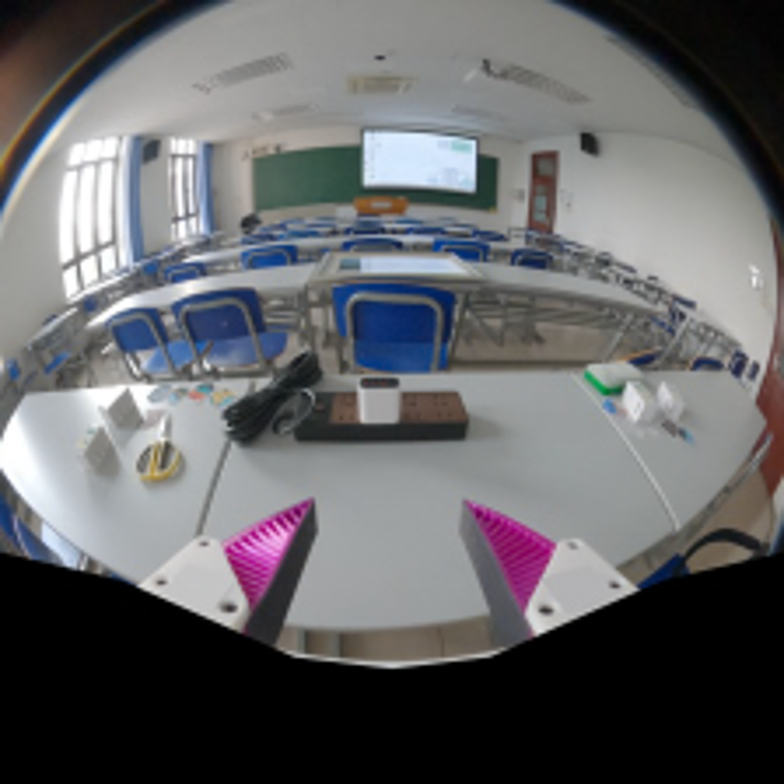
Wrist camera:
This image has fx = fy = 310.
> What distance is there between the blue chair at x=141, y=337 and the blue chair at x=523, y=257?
223 centimeters
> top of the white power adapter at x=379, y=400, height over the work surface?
8 centimeters
